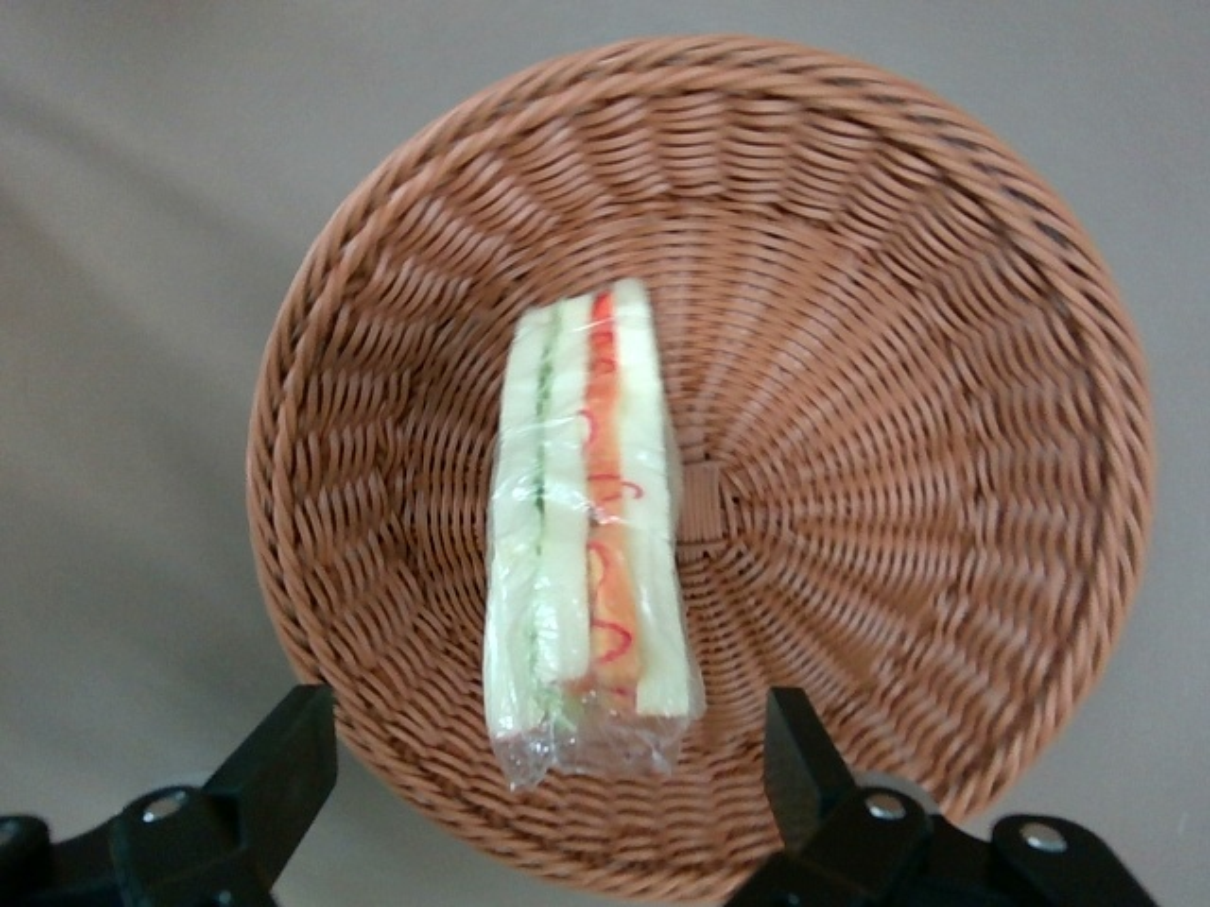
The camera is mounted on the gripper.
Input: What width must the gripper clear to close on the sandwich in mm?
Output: 50
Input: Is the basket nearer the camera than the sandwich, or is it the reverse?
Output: sandwich
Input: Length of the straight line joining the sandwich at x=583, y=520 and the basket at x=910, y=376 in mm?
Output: 142
